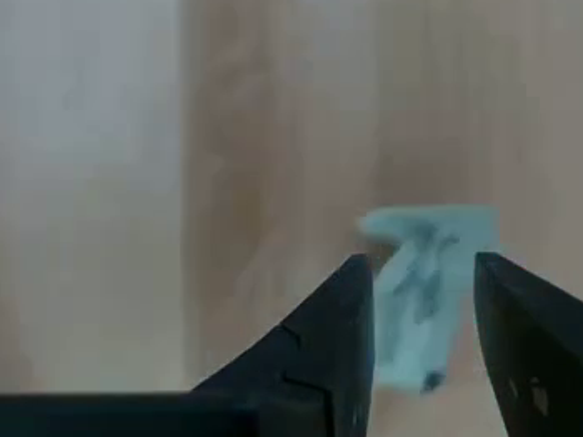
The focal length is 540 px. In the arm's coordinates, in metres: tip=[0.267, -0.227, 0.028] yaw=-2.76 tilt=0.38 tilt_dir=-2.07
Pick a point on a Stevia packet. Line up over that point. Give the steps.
Stevia packet: pixel (420, 286)
Where the gripper would land: (382, 242)
Offset right in the image ≈ 0.009 m
Offset up in the image ≈ -0.010 m
Image right, in the arm's axes = (cos(yaw), sin(yaw)) = (cos(-2.76), sin(-2.76)) = (-0.928, -0.372)
Image up, in the arm's axes = (-sin(yaw), cos(yaw)) = (0.372, -0.928)
Move = offset right * image right + offset up * image up = 0.009 * (-0.928, -0.372) + (-0.010) * (0.372, -0.928) = (-0.012, 0.006) m
Goal = tip + move = (0.267, -0.227) + (-0.012, 0.006) = (0.255, -0.221) m
Length of the move = sqrt((-0.012)^2 + 0.006^2) = 0.013 m
Lined up before moving (within 0.02 m)? 0.013 < 0.02, so yes
